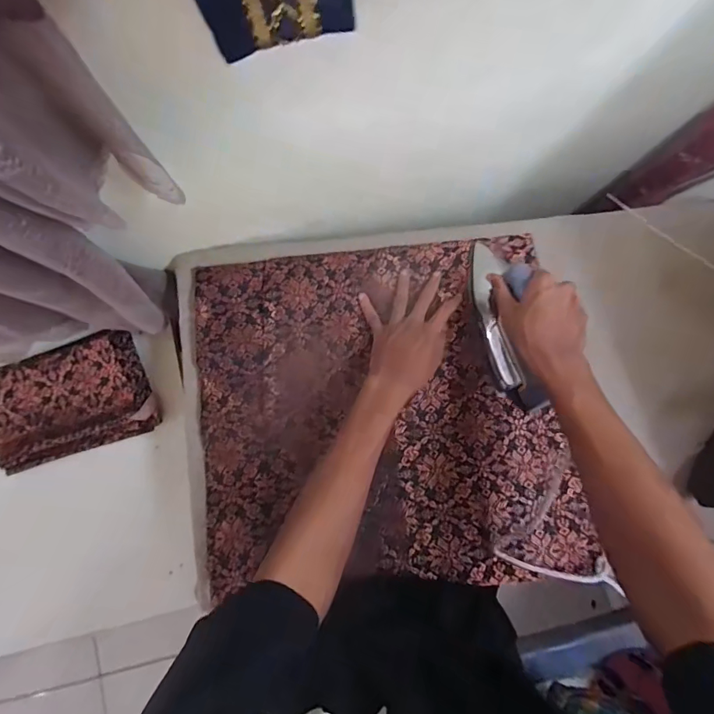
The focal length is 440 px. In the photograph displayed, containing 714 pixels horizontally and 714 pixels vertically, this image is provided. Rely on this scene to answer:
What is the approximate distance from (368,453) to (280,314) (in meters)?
0.250

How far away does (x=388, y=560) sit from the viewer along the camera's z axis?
54.9cm

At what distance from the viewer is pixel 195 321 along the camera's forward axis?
60.5 cm

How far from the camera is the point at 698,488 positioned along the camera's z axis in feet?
2.303

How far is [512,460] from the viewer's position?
592 mm

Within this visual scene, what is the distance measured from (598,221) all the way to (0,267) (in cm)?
75.9

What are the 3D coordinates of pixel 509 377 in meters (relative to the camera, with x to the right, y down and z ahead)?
(0.200, 0.026, 0.593)

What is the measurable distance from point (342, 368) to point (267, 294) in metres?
0.147

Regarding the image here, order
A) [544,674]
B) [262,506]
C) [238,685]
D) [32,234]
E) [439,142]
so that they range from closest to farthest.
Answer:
1. [238,685]
2. [32,234]
3. [439,142]
4. [262,506]
5. [544,674]

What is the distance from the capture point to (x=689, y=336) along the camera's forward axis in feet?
2.083

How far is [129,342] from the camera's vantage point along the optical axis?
724 mm

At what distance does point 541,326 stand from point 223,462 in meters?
0.425

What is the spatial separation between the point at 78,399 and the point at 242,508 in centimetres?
36.7

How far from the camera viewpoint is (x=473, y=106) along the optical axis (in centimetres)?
48.2

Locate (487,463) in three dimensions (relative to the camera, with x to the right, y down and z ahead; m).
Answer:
(0.170, 0.140, 0.590)

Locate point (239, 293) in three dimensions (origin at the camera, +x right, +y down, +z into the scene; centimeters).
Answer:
(-16.6, -8.9, 61.3)

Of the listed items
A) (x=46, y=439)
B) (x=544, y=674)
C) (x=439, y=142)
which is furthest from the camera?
(x=544, y=674)

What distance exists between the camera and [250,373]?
0.605 metres

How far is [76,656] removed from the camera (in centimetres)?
148.7

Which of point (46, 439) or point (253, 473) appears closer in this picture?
point (253, 473)

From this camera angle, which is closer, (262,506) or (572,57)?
(572,57)

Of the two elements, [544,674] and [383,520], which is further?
[544,674]

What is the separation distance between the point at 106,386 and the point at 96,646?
1.324m
